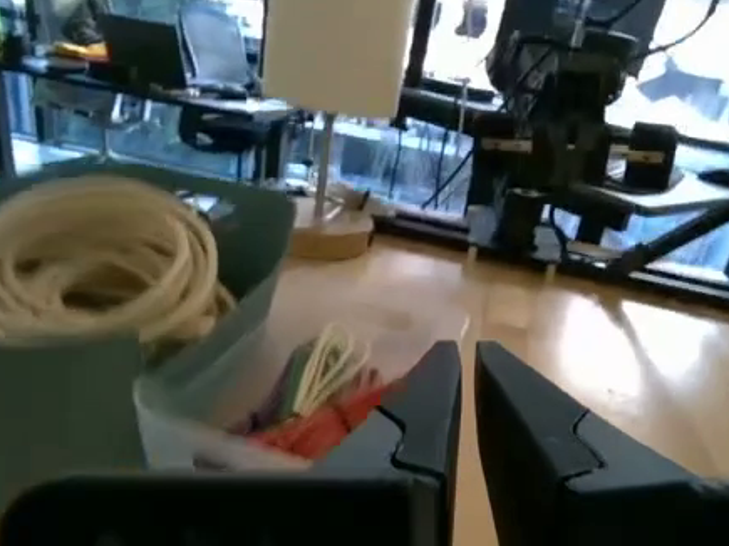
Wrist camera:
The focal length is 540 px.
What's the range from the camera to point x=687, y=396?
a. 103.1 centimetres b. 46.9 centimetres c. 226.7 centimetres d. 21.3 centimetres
b. 46.9 centimetres
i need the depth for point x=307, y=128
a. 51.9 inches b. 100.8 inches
b. 100.8 inches
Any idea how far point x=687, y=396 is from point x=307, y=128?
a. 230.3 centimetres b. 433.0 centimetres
a. 230.3 centimetres
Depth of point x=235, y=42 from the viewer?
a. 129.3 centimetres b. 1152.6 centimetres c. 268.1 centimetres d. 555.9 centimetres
c. 268.1 centimetres
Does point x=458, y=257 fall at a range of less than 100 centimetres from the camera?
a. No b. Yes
b. Yes
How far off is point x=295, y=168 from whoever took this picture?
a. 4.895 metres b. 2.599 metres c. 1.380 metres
b. 2.599 metres
